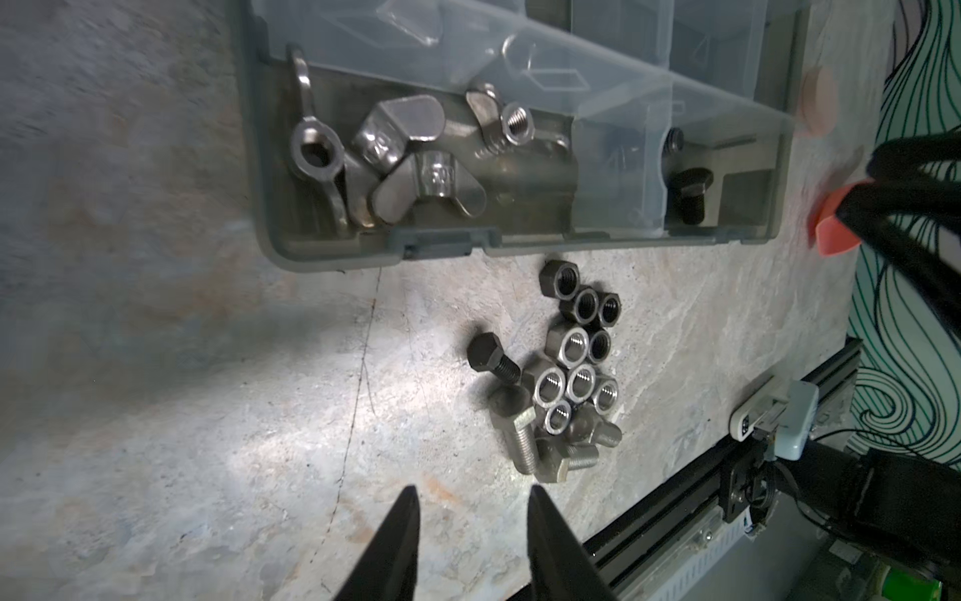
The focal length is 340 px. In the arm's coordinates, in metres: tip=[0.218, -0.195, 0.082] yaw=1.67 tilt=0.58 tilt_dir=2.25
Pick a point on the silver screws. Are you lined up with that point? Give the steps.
Silver screws: at (524, 442)
Going straight down, the gripper lands at: (391, 398)
Gap right in the picture ≈ 0.069 m
Gap up in the picture ≈ -0.033 m
Picture right, in the arm's axes = (cos(yaw), sin(yaw)) = (cos(1.67), sin(1.67)) = (-0.099, 0.995)
Picture up, in the arm's axes = (-sin(yaw), cos(yaw)) = (-0.995, -0.099)
Move = gap right × picture right + gap up × picture up = 0.069 × (-0.099, 0.995) + (-0.033) × (-0.995, -0.099) = (0.026, 0.072) m
Goal = tip + move = (0.218, -0.195) + (0.026, 0.072) = (0.244, -0.123) m
Distance to move = √(0.026² + 0.072²) = 0.077 m
Lined up (within 0.02 m)? 0.077 ≥ 0.02, so no
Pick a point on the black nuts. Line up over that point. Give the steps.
Black nuts: at (587, 305)
Going straight down, the gripper lands at: (391, 398)
Gap right in the picture ≈ 0.121 m
Gap up in the picture ≈ 0.033 m
Picture right, in the arm's axes = (cos(yaw), sin(yaw)) = (cos(1.67), sin(1.67)) = (-0.099, 0.995)
Picture up, in the arm's axes = (-sin(yaw), cos(yaw)) = (-0.995, -0.099)
Move = gap right × picture right + gap up × picture up = 0.121 × (-0.099, 0.995) + 0.033 × (-0.995, -0.099) = (-0.045, 0.117) m
Goal = tip + move = (0.218, -0.195) + (-0.045, 0.117) = (0.173, -0.078) m
Distance to move = √((-0.045)² + 0.117²) = 0.125 m
Lined up to begin with (within 0.02 m)? 0.125 ≥ 0.02, so no
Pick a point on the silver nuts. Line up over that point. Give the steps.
Silver nuts: at (581, 382)
Going straight down, the gripper lands at: (391, 398)
Gap right in the picture ≈ 0.120 m
Gap up in the picture ≈ -0.013 m, after correcting for the viewing angle (in raw pixels, the point is above the landing spot)
Picture right, in the arm's axes = (cos(yaw), sin(yaw)) = (cos(1.67), sin(1.67)) = (-0.099, 0.995)
Picture up, in the arm's axes = (-sin(yaw), cos(yaw)) = (-0.995, -0.099)
Move = gap right × picture right + gap up × picture up = 0.120 × (-0.099, 0.995) + (-0.013) × (-0.995, -0.099) = (0.001, 0.121) m
Goal = tip + move = (0.218, -0.195) + (0.001, 0.121) = (0.219, -0.074) m
Distance to move = √(0.001² + 0.121²) = 0.121 m
Lined up to begin with (within 0.02 m)? 0.121 ≥ 0.02, so no
